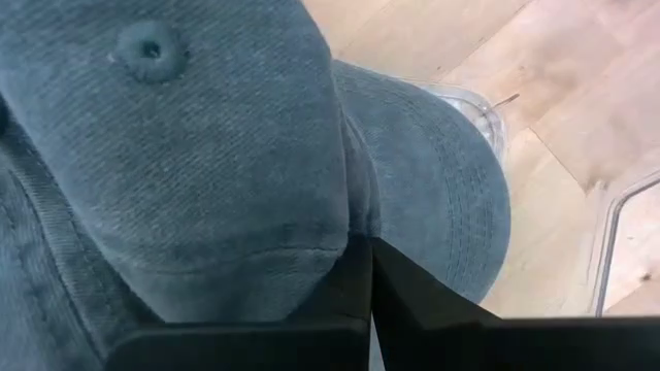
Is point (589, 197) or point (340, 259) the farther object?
point (589, 197)

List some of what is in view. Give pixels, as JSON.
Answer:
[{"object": "grey-blue denim hat", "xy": [207, 155]}]

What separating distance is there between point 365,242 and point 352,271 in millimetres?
23

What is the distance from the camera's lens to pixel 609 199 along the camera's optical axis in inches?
5.94

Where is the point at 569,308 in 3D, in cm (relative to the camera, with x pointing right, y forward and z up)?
(11.2, 15.7, -5.7)

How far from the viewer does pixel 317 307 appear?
0.062 m

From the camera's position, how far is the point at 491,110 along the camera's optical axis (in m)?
0.153

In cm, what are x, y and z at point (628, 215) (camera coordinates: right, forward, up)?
(13.5, 15.1, -1.2)

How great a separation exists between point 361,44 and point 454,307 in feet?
0.430

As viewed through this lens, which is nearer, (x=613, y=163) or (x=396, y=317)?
(x=396, y=317)

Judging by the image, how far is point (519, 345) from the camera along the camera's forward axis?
35 millimetres

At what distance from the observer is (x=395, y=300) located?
71mm

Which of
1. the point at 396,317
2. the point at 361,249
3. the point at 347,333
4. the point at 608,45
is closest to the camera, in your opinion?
the point at 347,333

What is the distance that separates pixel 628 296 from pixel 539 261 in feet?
0.140

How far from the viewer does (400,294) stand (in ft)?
0.227

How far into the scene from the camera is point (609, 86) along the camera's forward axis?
14.7 cm

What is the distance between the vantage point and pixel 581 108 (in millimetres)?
149

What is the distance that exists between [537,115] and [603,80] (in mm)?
31
